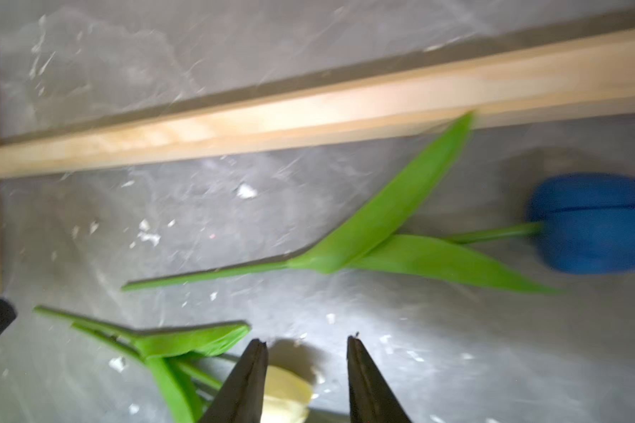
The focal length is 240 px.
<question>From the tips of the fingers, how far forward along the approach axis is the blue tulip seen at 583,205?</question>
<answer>24 millimetres</answer>
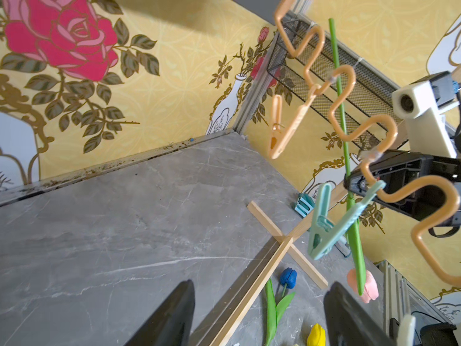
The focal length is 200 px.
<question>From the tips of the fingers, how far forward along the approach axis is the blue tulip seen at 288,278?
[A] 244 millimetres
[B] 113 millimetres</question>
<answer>[A]</answer>
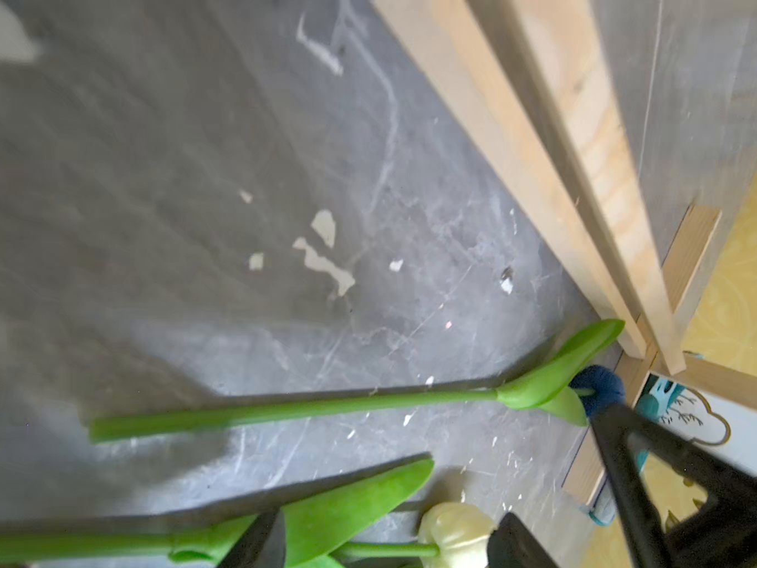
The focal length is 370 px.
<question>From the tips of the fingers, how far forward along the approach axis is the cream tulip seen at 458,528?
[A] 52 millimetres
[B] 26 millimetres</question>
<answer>[A]</answer>
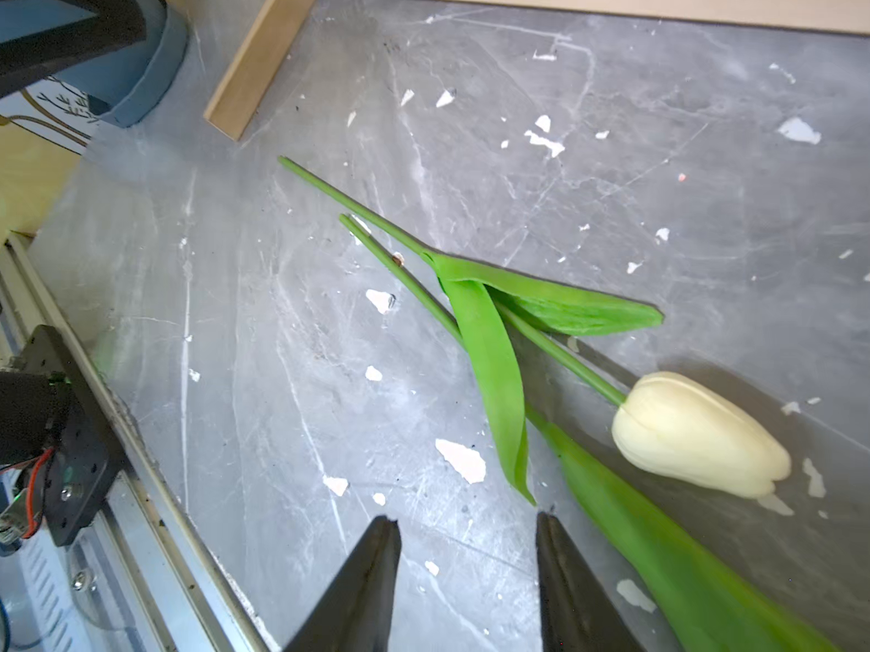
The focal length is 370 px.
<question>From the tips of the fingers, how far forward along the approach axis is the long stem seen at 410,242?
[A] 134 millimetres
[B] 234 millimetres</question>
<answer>[A]</answer>
